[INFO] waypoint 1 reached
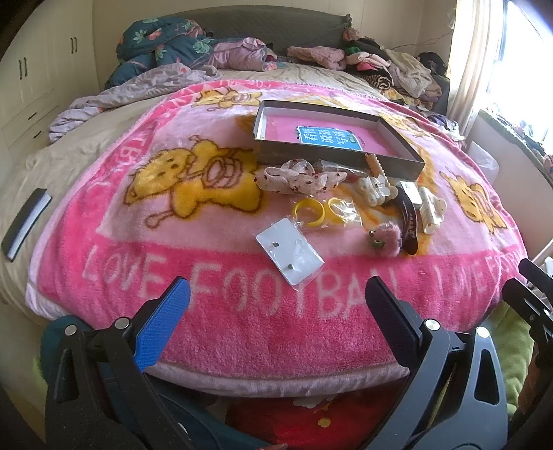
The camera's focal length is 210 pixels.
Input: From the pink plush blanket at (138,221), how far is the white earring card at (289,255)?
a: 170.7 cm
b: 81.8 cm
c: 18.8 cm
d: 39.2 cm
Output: c
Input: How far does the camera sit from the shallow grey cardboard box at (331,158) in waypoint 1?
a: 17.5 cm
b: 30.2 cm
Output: b
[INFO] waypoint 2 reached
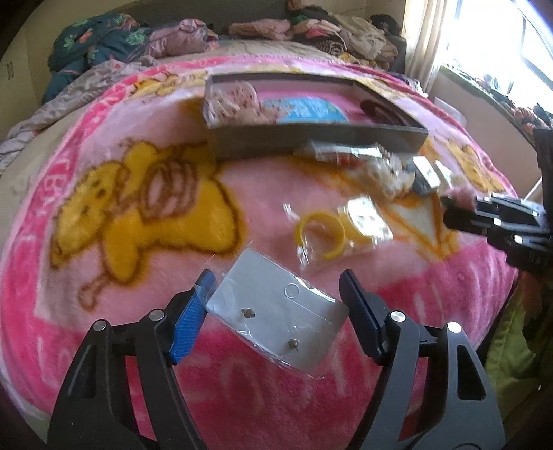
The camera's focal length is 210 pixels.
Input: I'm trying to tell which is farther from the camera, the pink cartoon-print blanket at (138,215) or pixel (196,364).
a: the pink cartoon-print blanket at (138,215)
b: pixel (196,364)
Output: a
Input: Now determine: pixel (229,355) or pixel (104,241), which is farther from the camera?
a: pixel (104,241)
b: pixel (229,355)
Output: a
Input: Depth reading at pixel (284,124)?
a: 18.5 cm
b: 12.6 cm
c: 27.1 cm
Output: a
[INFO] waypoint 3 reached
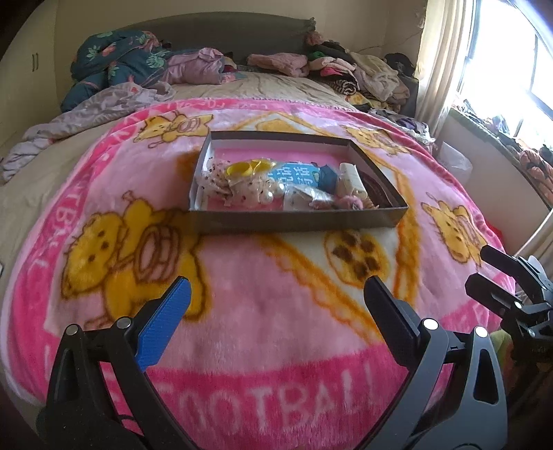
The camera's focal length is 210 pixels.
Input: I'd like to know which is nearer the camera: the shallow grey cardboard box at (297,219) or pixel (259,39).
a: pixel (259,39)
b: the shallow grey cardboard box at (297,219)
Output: b
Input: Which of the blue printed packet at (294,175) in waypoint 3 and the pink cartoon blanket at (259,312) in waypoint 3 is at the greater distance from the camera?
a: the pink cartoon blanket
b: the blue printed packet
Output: b
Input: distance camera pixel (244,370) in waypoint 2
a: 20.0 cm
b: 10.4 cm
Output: b
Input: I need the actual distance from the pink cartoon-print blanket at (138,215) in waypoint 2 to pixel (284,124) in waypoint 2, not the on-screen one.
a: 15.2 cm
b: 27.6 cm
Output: a
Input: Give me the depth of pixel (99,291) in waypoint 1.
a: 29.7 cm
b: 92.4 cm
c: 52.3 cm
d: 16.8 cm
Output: d
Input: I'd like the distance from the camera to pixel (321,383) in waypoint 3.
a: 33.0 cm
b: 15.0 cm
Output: b
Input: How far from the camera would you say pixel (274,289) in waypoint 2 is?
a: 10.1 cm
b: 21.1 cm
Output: a
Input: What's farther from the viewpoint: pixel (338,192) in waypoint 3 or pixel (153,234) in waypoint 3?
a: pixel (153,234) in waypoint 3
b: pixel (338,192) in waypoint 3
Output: b
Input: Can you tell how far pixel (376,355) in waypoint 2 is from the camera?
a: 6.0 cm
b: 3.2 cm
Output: a
